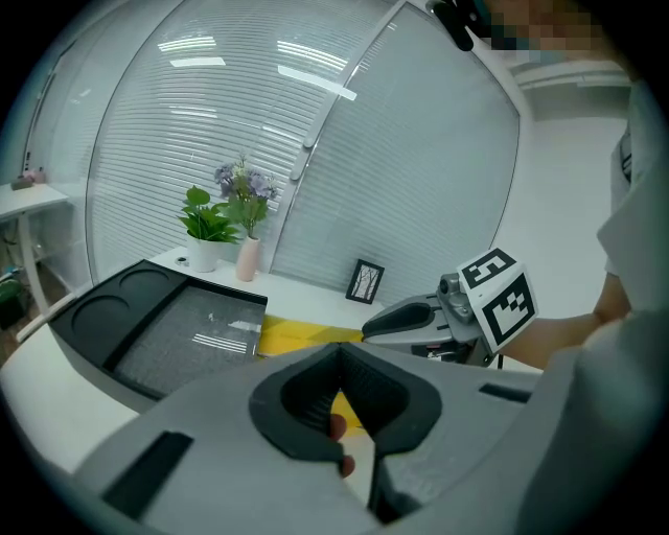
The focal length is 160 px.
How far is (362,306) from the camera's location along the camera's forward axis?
572 millimetres

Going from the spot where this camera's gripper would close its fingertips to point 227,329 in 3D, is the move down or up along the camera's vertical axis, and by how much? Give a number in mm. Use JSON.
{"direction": "down", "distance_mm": 34}

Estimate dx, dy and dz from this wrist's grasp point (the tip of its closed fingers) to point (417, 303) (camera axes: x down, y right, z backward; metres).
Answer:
(-0.003, 0.104, -0.090)

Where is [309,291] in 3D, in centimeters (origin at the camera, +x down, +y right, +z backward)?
(8.4, -9.1, -53.6)

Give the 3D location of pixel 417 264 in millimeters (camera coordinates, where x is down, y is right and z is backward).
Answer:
(-8, 359, -651)

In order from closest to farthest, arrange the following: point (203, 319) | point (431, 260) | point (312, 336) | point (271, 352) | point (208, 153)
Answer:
point (203, 319) < point (271, 352) < point (312, 336) < point (208, 153) < point (431, 260)

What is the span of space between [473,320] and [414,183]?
22.60 inches

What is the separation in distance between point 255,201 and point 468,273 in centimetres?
41.4

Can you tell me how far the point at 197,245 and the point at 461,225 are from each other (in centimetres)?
101.1

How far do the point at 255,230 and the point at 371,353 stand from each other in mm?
510

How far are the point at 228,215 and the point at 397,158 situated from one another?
1.897 ft

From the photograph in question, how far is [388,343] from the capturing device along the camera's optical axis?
15.4 cm

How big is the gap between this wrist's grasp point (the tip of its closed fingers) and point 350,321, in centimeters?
36.3

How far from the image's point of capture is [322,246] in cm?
54.6

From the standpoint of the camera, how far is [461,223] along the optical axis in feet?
2.062

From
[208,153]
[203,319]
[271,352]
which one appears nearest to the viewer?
[203,319]

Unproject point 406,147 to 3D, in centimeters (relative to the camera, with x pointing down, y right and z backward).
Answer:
(-44.2, 25.9, -47.6)

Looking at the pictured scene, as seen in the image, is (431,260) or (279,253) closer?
(279,253)

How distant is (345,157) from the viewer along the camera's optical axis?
0.459m

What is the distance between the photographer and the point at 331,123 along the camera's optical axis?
41.1 centimetres

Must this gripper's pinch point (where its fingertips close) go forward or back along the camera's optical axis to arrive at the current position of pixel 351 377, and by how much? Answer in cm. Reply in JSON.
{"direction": "back", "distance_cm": 2.4}

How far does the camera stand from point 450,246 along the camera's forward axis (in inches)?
25.84

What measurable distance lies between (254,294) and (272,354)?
4.36 inches

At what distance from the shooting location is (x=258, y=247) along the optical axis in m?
0.406

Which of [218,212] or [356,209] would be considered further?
[356,209]

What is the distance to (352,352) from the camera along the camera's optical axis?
0.297 feet
